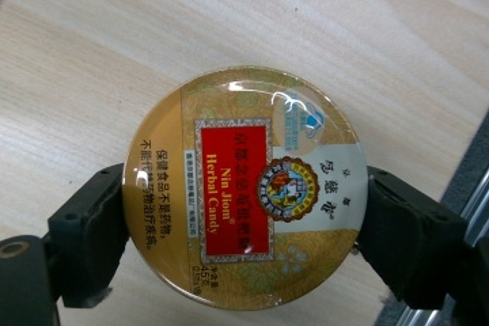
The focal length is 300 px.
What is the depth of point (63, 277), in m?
0.065
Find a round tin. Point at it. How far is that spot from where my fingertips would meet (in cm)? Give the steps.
Where the fingertips would meet: at (237, 179), depth: about 11.2 cm
Round tin: at (245, 185), depth: about 7.4 cm
Forward = object depth - fingertip depth = 7.4 - 11.2 = -3.8 cm
Right of the fingertips: about -0.1 cm
Down from the fingertips: about -0.1 cm
Straight-line distance = sqrt(forward^2 + right^2 + down^2) = sqrt((-3.8)^2 + (-0.1)^2 + (-0.1)^2) = 3.8 cm
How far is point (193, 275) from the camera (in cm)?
8.0
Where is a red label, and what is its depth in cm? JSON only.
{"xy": [232, 158], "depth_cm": 7.0}
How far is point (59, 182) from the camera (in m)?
0.106
